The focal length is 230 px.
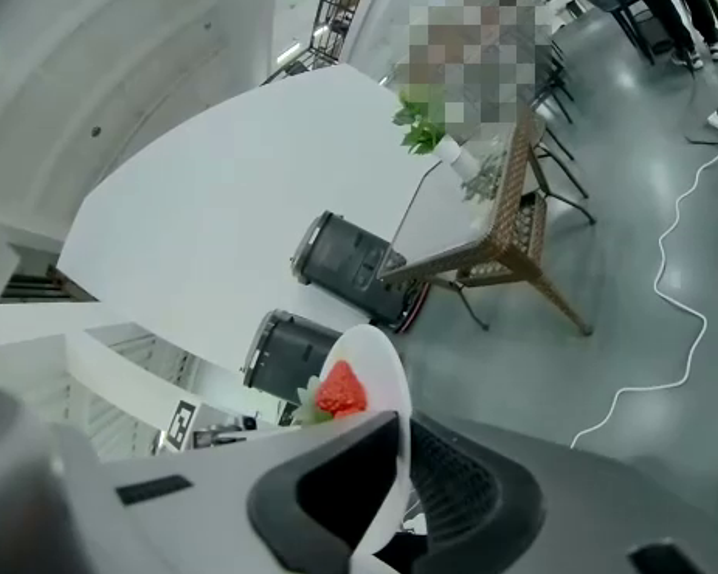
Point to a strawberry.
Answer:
(343, 390)

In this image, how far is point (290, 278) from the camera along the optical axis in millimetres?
2111

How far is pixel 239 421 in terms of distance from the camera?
0.261m

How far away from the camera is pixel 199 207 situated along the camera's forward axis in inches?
78.49

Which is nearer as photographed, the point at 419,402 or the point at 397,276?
the point at 397,276

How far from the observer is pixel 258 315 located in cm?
208.9

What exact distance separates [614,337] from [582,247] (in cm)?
44.8

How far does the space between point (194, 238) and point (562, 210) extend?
276.7 cm

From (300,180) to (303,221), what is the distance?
38.4 cm

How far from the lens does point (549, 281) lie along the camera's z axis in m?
0.592

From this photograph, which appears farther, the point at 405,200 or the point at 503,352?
the point at 405,200

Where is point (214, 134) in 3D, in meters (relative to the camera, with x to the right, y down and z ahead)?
(-1.466, -1.486, 2.001)

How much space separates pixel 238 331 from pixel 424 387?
1688 mm

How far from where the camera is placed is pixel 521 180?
46.4cm

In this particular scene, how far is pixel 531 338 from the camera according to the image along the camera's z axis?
816 millimetres

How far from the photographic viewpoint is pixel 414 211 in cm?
99.3

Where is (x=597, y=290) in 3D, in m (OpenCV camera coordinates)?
(0.889, 0.000, 0.605)

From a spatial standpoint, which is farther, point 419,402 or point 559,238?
point 419,402
